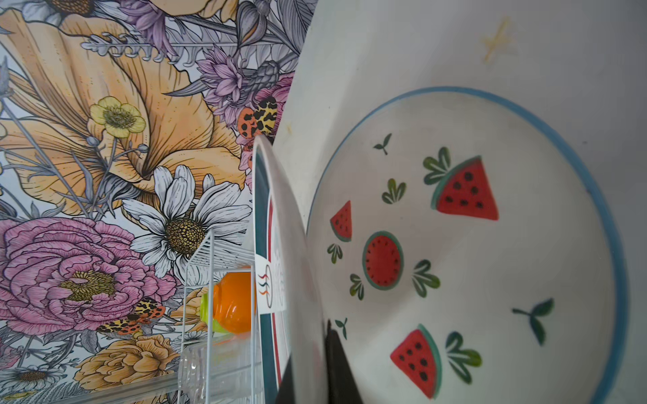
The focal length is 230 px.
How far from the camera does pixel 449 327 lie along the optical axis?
0.410 ft

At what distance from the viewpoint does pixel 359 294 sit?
0.613ft

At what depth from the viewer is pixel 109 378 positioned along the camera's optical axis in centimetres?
70.5

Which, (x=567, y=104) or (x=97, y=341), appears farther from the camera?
(x=97, y=341)

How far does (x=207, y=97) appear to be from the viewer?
1.279 ft

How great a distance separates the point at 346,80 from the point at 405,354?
27.0 cm

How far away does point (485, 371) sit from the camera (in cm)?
10.7

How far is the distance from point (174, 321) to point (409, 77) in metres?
0.81

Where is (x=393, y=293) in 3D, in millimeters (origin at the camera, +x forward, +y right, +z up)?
(160, 53, -52)

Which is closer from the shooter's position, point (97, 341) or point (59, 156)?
point (59, 156)

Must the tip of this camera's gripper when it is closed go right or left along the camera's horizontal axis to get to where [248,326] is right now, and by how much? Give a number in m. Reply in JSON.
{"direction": "left", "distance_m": 0.111}

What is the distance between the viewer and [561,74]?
118mm

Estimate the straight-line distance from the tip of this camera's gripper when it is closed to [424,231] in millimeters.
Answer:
92

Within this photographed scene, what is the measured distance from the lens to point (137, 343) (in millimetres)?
666

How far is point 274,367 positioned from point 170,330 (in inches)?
27.71

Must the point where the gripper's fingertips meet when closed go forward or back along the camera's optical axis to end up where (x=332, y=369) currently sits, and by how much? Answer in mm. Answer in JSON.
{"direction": "back", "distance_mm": 24}

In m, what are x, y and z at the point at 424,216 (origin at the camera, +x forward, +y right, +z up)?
(0.143, 0.068, -0.002)

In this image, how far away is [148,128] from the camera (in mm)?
381

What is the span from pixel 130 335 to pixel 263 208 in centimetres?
74.9

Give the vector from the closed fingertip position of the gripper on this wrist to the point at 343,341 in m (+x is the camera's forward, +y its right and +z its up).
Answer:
(0.099, 0.023, -0.052)

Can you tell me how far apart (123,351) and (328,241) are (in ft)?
2.64

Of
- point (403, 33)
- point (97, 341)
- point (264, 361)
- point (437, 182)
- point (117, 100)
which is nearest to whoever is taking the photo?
point (437, 182)

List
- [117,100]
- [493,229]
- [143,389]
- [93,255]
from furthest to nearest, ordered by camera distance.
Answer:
[143,389] > [93,255] > [117,100] > [493,229]

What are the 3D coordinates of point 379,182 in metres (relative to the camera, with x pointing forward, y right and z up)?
(0.177, 0.049, 0.023)

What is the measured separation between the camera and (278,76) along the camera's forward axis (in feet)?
1.36

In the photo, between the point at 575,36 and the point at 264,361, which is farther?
the point at 264,361

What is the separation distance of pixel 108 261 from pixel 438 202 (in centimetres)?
63.9
